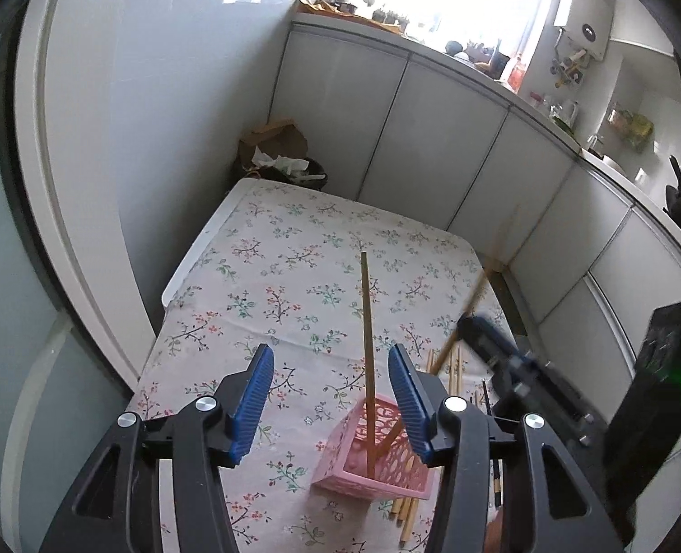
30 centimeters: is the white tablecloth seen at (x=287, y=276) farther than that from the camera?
yep
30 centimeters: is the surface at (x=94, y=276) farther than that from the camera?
nope
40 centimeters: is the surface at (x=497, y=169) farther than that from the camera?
yep
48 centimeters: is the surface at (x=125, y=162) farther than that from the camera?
nope
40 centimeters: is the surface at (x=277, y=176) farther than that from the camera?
yep
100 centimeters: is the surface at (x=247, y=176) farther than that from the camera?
nope
